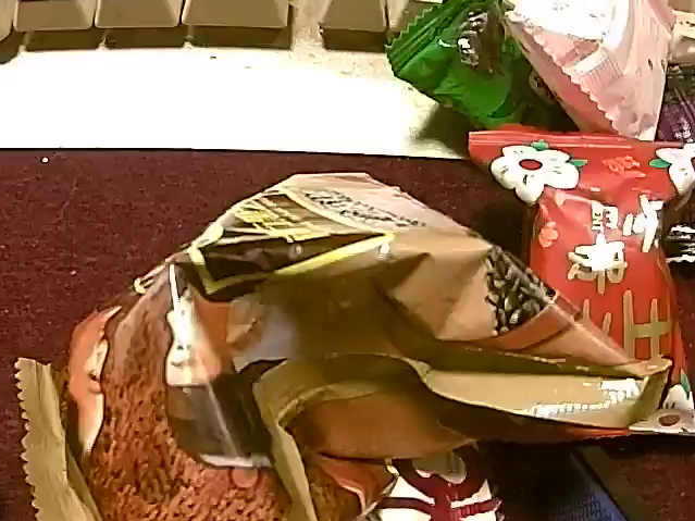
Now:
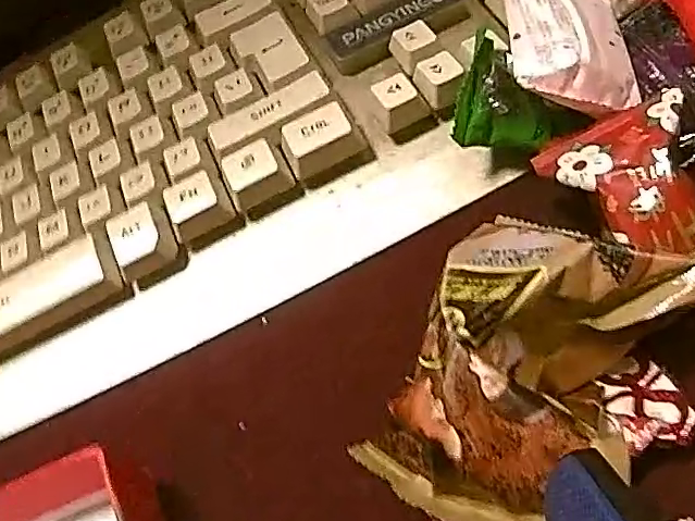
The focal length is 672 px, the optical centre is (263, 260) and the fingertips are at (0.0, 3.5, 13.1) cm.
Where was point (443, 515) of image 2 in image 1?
[50, 520]
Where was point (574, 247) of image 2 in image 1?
[457, 238]
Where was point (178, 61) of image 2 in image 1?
out of view
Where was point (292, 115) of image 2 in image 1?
out of view
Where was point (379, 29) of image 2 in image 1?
out of view
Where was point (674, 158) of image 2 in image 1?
[663, 229]
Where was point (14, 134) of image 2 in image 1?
out of view
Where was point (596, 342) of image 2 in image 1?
[419, 405]
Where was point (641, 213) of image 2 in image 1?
[583, 269]
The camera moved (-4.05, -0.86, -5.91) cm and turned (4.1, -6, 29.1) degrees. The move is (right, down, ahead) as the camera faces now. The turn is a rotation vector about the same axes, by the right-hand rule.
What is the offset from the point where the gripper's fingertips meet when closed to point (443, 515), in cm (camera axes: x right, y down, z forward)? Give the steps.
In image 1: (50, 520)
Lens distortion: too large to triangulate
Depth ≈ 14.5 cm
Right of the camera ≈ 4.2 cm
Down from the camera ≈ 5.9 cm
From the fingertips = (right, down, depth) - fingertips = (4.2, 5.9, 14.5) - (0.0, 3.5, 13.1) = (4.2, 2.4, 1.4) cm
Between the fingers? no
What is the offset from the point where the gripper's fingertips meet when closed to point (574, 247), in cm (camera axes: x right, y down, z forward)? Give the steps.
In image 1: (457, 238)
Lens distortion: significant, but it mostly cancels in the depth
Without the rotation = (457, 238) rotated by (-4.1, 6, -29.1) degrees = (507, 172)
Shift in y = 172 - 247 = -75 px
Pixels from centre = 172 - 260 = -88 px
Depth = (focal length · move down - pixels from centre · move ahead) / shift = (672 · (-0.86) - (-88) · (-5.91)) / (-75) = (-577.92 - 520.08) / (-75) = -1098 / (-75) = 14.6 cm
Right of the camera ≈ 7.3 cm
Down from the camera ≈ -0.3 cm
From the fingertips = (right, down, depth) - fingertips = (7.3, -0.3, 14.6) - (0.0, 3.5, 13.1) = (7.3, -3.8, 1.5) cm
Between the fingers? no
